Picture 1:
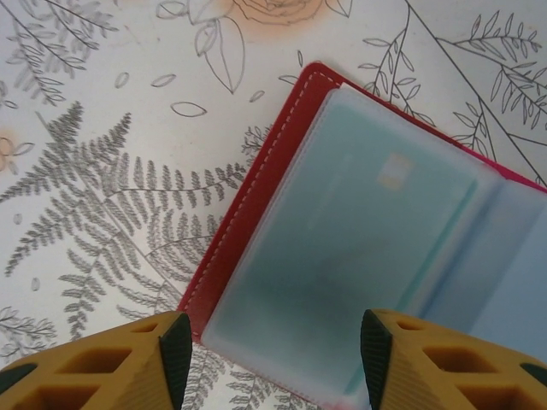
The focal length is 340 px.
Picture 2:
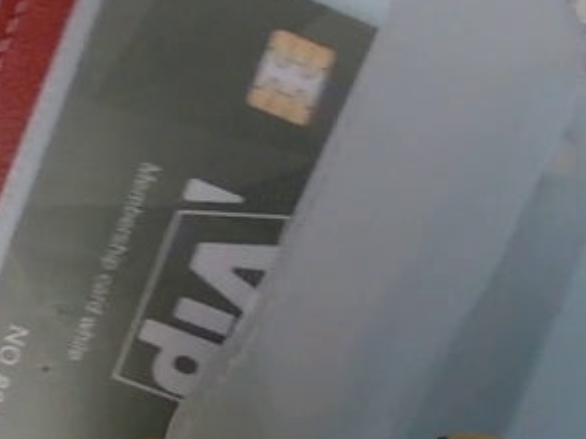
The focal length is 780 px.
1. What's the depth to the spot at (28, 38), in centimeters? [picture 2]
10.9 cm
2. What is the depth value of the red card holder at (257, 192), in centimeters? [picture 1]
11.9 cm
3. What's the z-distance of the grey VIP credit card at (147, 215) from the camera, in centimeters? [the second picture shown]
10.9 cm
